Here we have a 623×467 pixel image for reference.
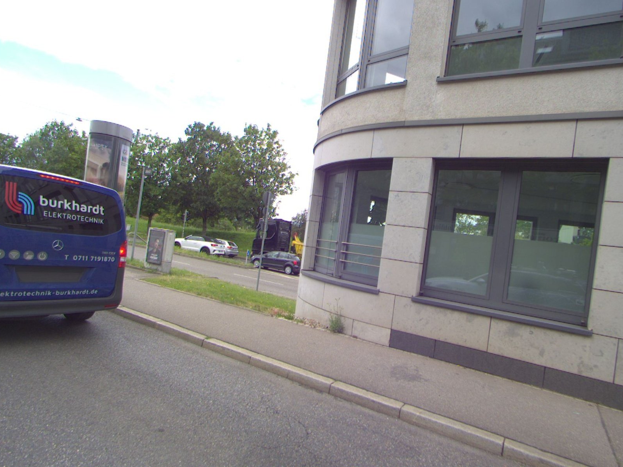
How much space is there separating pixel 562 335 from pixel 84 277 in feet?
18.8

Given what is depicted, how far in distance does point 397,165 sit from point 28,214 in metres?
4.63

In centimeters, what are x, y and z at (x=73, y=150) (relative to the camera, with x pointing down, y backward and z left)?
(-882, -4404, 2634)

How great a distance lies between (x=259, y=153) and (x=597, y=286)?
105 feet

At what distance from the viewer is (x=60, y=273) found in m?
4.33

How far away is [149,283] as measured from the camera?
351 inches

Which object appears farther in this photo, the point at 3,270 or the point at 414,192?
the point at 414,192

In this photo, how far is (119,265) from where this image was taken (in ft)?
16.2

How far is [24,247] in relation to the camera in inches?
160

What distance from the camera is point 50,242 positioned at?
4.23 meters

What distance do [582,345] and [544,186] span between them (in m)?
3.70

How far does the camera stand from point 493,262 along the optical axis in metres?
5.19

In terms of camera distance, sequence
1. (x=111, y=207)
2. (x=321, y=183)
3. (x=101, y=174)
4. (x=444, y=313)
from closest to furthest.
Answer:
1. (x=111, y=207)
2. (x=444, y=313)
3. (x=321, y=183)
4. (x=101, y=174)

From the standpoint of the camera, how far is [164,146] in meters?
39.3

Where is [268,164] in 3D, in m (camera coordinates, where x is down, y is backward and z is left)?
(-5.87, -34.29, 3.77)

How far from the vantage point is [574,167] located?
15.6 feet

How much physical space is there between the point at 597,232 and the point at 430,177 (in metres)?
2.16

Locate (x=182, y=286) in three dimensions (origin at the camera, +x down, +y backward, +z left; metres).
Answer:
(1.20, -9.16, 3.04)

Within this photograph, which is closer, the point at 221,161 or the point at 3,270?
the point at 3,270

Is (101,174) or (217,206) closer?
(101,174)

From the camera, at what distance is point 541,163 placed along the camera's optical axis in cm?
492

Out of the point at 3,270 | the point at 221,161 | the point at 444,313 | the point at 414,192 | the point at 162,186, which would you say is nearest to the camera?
the point at 3,270

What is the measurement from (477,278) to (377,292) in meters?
1.45
